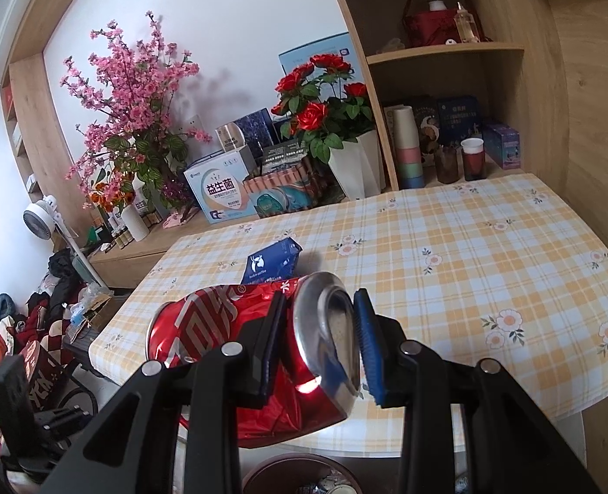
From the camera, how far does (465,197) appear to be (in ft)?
1.77

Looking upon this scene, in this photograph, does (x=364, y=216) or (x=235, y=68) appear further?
(x=235, y=68)

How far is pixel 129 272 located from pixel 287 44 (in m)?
1.38

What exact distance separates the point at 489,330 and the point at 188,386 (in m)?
0.35

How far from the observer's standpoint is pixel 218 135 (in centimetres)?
90.7

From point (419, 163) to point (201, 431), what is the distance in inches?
29.05

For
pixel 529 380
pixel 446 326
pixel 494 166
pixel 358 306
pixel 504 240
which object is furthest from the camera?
pixel 494 166

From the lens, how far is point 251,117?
844mm

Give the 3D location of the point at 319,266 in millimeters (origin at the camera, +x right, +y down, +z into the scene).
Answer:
(29, 39, 526)

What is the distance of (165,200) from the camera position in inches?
46.05

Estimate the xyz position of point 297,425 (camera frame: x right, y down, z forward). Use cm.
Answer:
(-0.3, 6.8, 8.5)

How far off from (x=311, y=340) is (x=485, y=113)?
1.02 meters

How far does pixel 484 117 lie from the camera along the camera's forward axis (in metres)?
0.70

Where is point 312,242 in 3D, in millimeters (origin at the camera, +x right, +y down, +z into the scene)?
(20, -10, 608)

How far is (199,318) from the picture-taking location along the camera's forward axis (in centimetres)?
12.1

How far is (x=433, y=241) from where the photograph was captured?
467 mm

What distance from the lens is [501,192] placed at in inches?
19.71

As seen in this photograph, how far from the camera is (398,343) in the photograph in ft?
0.27

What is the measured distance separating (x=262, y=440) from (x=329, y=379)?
41 millimetres

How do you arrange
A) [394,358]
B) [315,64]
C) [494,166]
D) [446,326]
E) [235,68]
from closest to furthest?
[394,358] → [446,326] → [315,64] → [494,166] → [235,68]

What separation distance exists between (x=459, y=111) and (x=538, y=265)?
63.8cm

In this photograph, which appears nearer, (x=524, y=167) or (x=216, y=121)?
(x=524, y=167)

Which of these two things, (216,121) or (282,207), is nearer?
(282,207)
